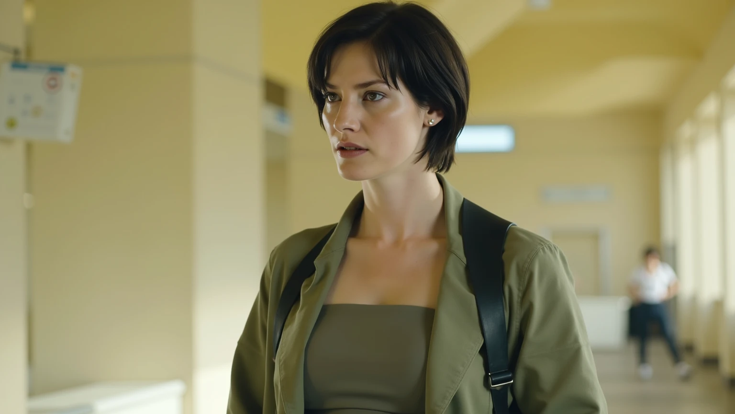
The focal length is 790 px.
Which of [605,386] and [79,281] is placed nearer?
[79,281]

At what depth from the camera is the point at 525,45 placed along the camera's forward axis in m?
16.5

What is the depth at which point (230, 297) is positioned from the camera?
5.98 meters

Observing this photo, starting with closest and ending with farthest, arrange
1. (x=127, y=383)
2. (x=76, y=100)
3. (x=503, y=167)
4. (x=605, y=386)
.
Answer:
1. (x=76, y=100)
2. (x=127, y=383)
3. (x=605, y=386)
4. (x=503, y=167)

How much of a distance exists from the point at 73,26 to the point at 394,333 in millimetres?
4716

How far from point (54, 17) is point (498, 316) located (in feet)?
16.4

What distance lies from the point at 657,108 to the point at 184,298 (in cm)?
1623

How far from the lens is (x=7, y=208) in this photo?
3.69m

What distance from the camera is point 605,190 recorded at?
19.2 metres

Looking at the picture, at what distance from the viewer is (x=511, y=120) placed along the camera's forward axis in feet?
63.6

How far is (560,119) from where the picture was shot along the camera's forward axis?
19484 millimetres

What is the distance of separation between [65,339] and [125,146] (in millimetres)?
1431

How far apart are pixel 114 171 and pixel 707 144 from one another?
42.0 feet

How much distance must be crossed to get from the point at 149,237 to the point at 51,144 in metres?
0.98

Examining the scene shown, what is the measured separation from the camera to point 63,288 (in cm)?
561

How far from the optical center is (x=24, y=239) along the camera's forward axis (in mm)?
3789

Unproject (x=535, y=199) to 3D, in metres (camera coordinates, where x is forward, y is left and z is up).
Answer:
(19.38, -4.12, 0.18)

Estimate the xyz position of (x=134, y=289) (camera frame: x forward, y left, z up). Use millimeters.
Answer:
(5586, 1646, -579)

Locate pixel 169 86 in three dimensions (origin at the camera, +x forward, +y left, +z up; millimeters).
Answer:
(5566, 1391, 843)

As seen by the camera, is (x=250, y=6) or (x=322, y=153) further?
(x=322, y=153)

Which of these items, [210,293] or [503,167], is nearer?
[210,293]

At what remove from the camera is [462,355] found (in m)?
1.67

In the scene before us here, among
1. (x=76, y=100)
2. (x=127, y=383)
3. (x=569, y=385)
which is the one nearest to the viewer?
(x=569, y=385)
